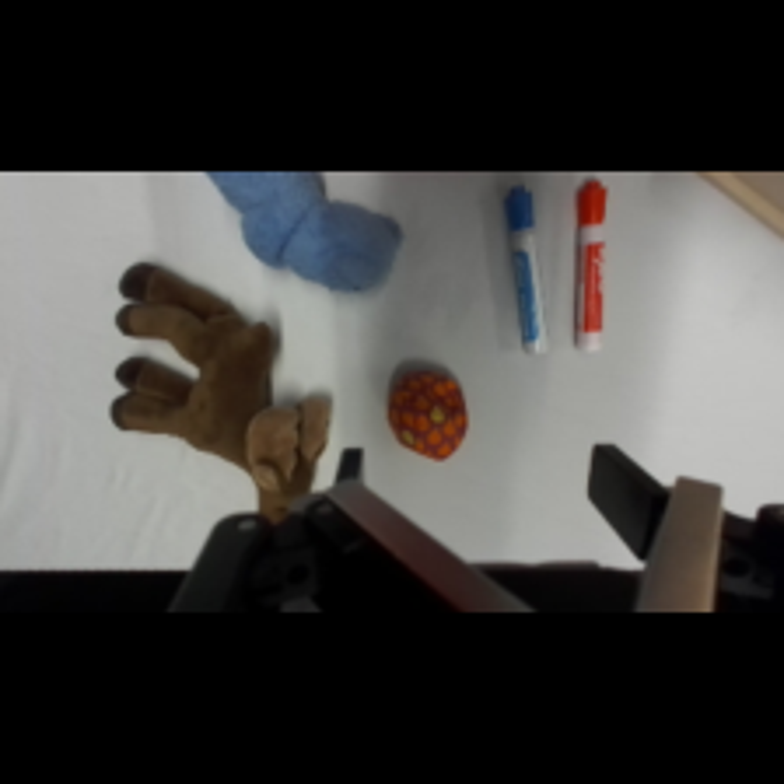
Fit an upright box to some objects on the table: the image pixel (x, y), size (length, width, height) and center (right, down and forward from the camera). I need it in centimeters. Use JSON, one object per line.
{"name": "blue plush toy", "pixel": [288, 218], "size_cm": [11.8, 6.2, 6.0], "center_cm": [-5.5, -11.3, 29.4]}
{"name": "blue marker", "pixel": [519, 201], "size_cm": [11.8, 2.0, 1.6], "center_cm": [10.2, -8.9, 32.2]}
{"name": "orange patterned ball", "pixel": [428, 414], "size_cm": [6.3, 5.8, 5.0], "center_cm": [2.9, 1.3, 33.8]}
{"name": "brown plush toy", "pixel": [229, 411], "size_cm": [19.1, 13.2, 5.7], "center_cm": [-13.6, 0.2, 33.4]}

